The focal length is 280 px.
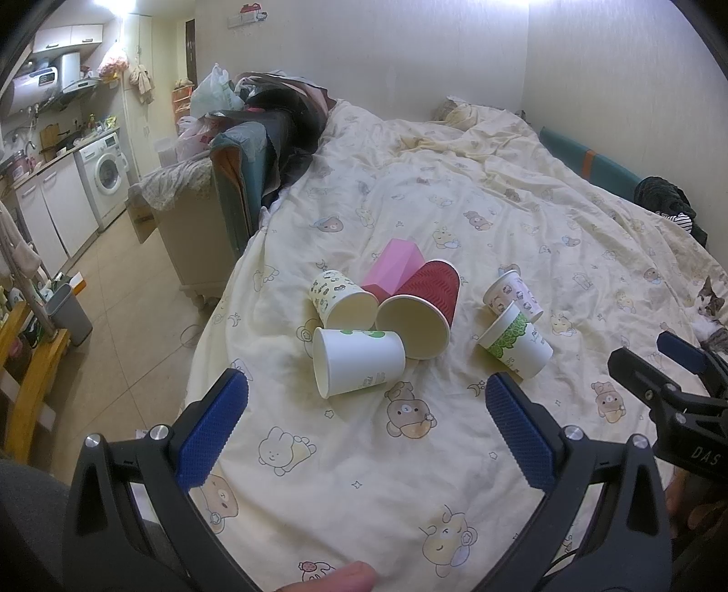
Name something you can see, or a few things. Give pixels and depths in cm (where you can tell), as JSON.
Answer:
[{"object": "red ribbed cup", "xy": [420, 313], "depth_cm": 28.3}, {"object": "cat", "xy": [710, 309]}, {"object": "small patterned cup", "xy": [339, 298], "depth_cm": 29.3}, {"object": "pink cup", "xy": [394, 267], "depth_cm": 36.5}, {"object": "tiled floor", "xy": [113, 319]}, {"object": "grey bin", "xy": [68, 311]}]

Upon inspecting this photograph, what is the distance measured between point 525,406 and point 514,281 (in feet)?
1.016

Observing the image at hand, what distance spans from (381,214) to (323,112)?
82.7 cm

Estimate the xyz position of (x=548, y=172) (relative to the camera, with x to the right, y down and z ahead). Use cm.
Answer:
(72.7, -47.5, 87.0)

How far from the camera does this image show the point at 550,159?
35.10 inches

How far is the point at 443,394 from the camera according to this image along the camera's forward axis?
285 millimetres

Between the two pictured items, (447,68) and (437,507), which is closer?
(437,507)

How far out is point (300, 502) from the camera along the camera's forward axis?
16.7 cm

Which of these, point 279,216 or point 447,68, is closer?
point 279,216

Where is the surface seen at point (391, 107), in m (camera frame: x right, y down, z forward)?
(0.150, -1.079, 1.384)

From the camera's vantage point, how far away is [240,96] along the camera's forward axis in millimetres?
922

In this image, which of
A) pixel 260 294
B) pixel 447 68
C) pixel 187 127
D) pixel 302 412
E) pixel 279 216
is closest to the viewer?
pixel 302 412

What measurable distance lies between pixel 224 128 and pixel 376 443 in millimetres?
827

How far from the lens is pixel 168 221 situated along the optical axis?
690 mm

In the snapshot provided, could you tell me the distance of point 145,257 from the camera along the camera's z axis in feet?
4.190

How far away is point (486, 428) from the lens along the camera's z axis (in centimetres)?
24.7

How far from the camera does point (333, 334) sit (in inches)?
9.96

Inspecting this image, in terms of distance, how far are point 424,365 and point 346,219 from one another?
0.291 m
